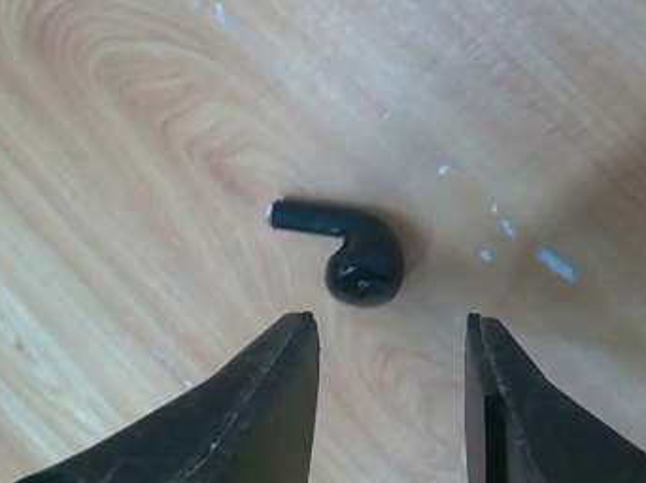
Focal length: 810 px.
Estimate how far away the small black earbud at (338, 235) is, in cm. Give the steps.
Physical size ≈ 2.5 cm
Opposite edges: (308, 202), (392, 296)
Size in the image = √((392 − 308)² + (296 − 202)²) = 126 px
Distance from the camera = focal length × physical size ÷ size in the image = 810 × 2.5 ÷ 126 = 16.1 cm
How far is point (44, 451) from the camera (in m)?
0.233
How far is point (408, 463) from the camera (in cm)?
18.0
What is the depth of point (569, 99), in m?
0.137
